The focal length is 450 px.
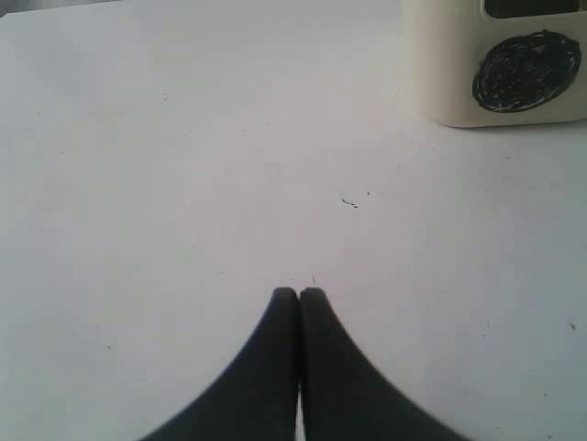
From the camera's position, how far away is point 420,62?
229 mm

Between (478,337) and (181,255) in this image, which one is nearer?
(478,337)

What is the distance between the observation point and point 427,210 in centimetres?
21.1

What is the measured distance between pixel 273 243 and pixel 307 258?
0.019 metres

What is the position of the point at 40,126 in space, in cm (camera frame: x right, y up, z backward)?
(-17.1, 5.0, -31.0)

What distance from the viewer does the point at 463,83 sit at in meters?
0.218

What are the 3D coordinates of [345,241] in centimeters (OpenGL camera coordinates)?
(2.5, -1.9, -20.7)

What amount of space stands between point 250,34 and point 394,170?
183mm

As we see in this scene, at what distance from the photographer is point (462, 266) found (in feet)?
0.620

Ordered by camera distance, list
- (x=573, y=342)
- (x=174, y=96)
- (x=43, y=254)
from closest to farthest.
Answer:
(x=573, y=342) < (x=43, y=254) < (x=174, y=96)

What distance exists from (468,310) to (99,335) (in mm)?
153

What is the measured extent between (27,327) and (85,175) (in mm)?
96

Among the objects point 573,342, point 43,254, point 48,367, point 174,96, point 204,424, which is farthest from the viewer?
point 174,96

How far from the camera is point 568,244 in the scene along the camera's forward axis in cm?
18.8

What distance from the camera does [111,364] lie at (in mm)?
186

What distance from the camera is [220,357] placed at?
0.179 meters

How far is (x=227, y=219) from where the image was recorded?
22.7 cm

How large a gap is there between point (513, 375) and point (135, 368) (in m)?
0.142

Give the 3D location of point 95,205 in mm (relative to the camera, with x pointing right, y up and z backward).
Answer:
(-108, -3, -250)

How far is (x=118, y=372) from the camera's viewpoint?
0.600ft

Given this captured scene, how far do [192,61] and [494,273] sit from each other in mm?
254

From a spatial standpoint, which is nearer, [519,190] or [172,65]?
[519,190]

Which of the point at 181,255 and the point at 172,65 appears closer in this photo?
the point at 181,255
